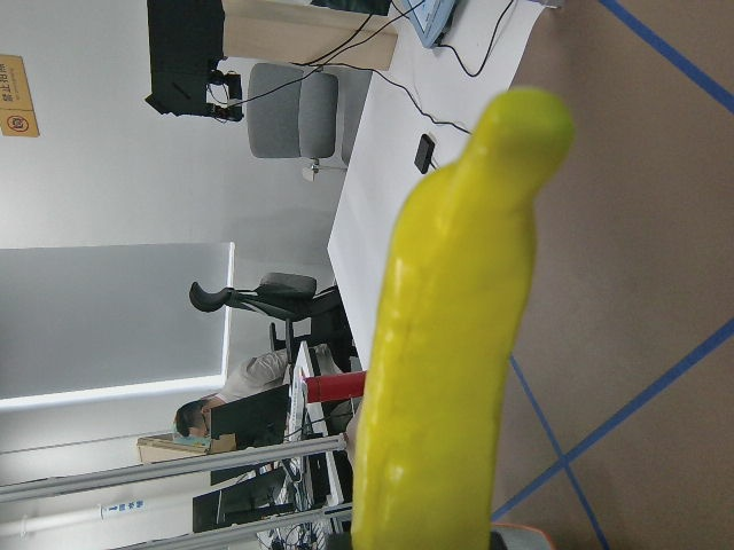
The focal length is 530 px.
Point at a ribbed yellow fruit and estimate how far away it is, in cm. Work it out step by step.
Position in the image: (462, 249)
Edges: (379, 305), (515, 333)
Size in the image = sqrt((515 - 379)^2 + (333 - 305)^2) = 139 px
Actual size ≈ 3.5 cm
Distance = focal length * actual size / size in the image = 530 * 3.5 / 139 = 13.3 cm
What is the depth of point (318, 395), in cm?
130.9
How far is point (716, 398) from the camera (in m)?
0.45
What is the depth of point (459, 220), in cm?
12.0
